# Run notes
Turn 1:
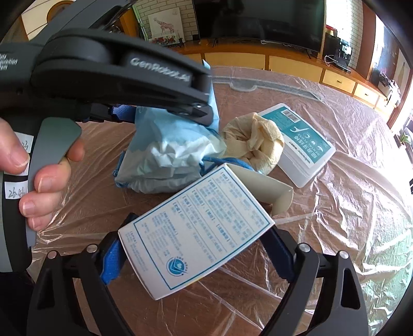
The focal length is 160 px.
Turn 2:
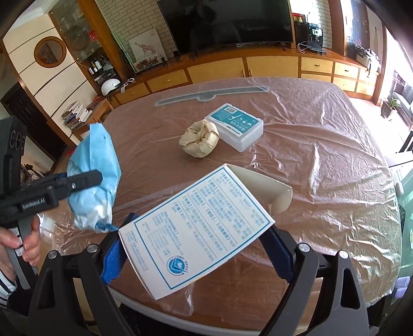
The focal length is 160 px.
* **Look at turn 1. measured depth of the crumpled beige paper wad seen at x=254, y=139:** 4.6 inches
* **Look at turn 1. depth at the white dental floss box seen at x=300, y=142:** 4.8 inches
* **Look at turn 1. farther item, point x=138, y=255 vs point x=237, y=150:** point x=237, y=150
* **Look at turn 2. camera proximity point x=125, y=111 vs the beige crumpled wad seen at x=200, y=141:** the beige crumpled wad seen at x=200, y=141
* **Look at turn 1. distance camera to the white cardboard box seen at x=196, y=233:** 3.2 inches
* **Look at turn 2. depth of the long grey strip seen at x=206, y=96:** 12.7 inches
